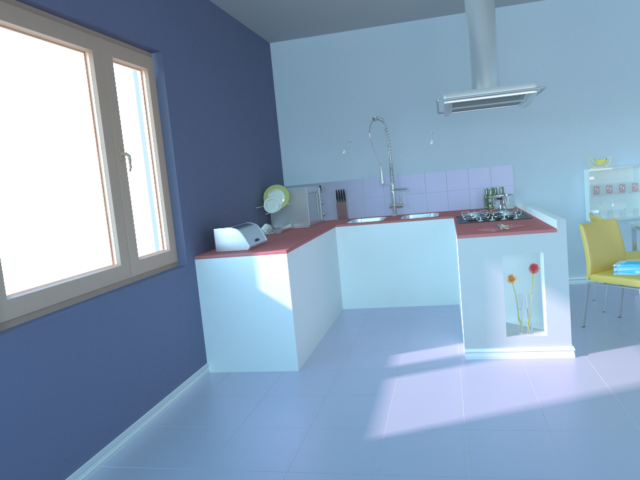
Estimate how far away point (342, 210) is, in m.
5.272
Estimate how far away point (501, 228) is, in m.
3.408
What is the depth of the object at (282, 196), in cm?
474.7
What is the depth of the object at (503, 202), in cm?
425.4
